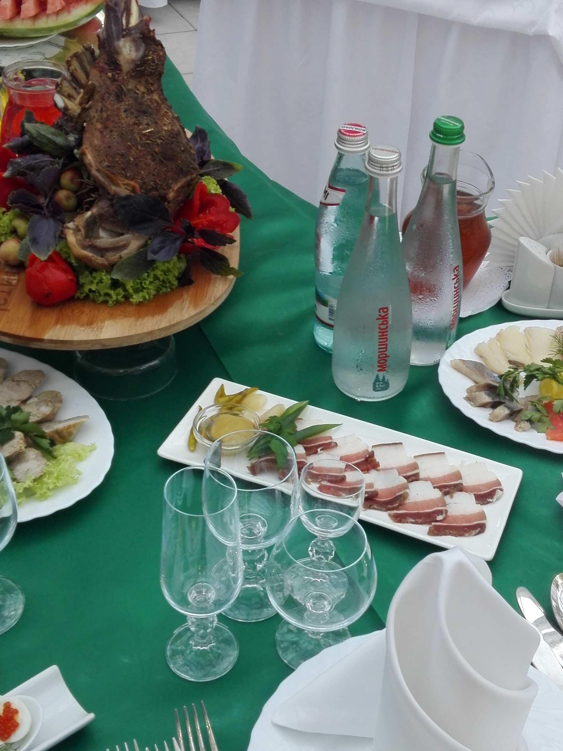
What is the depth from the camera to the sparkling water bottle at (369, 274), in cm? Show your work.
Edge pixels: (381, 147), (369, 401)
True size parallel to the image plane ≈ 23.9 cm
Size in pixels = √((381 - 369)² + (401 - 147)²) = 254 px
Focal length ≈ 1050 px
Depth = focal length · true size / size in pixels = 1050 · 23.9 / 254 = 98.8 cm
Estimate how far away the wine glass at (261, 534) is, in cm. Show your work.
Edge pixels: (258, 430), (260, 621)
True size parallel to the image plane ≈ 14.2 cm
Size in pixels = √((260 - 258)² + (621 - 430)²) = 191 px
Depth = focal length · true size / size in pixels = 1050 · 14.2 / 191 = 78.1 cm
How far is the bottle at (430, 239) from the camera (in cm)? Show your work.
Edge pixels: (437, 117), (432, 364)
True size parallel to the image plane ≈ 24.4 cm
Size in pixels = √((437 - 432)² + (364 - 117)²) = 247 px
Depth = focal length · true size / size in pixels = 1050 · 24.4 / 247 = 103.7 cm
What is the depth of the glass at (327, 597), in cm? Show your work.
Edge pixels: (300, 509), (299, 664)
True size parallel to the image plane ≈ 11.1 cm
Size in pixels = √((300 - 299)² + (664 - 509)²) = 155 px
Depth = focal length · true size / size in pixels = 1050 · 11.1 / 155 = 75.2 cm
